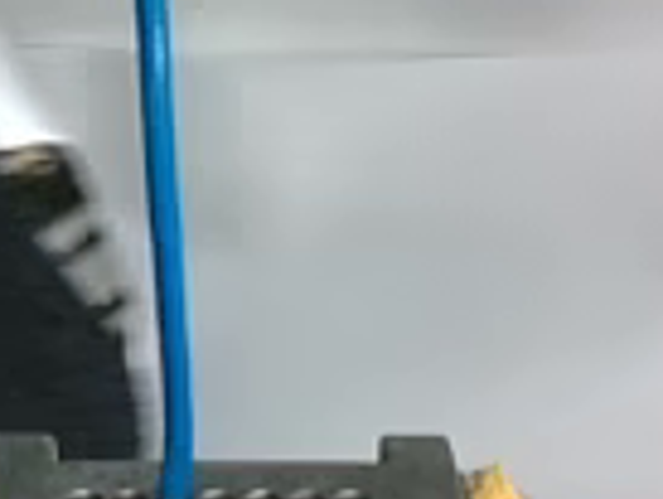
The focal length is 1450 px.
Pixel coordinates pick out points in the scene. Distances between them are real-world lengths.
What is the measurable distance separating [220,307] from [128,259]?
48 mm

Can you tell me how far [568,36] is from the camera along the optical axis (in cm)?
34.4

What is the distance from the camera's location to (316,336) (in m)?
0.459

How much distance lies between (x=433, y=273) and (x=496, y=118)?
0.192ft

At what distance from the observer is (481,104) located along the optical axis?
0.370 metres

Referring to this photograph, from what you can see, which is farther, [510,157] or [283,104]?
[283,104]

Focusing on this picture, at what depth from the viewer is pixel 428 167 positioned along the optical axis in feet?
1.289

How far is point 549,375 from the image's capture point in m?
0.402

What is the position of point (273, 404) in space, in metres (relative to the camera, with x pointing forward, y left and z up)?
(0.487, 0.019, -0.052)

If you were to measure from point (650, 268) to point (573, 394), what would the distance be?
0.051m

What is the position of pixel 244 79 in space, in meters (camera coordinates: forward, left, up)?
(0.421, 0.025, 0.049)

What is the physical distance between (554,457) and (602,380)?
38 millimetres

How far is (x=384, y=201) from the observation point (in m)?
0.411

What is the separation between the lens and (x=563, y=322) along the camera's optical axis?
0.389 m

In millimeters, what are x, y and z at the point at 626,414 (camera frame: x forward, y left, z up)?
(392, -77, -44)

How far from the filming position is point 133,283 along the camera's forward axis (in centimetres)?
52.1

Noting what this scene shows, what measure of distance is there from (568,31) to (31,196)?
9.89 inches

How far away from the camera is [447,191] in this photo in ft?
1.291

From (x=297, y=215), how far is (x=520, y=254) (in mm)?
78
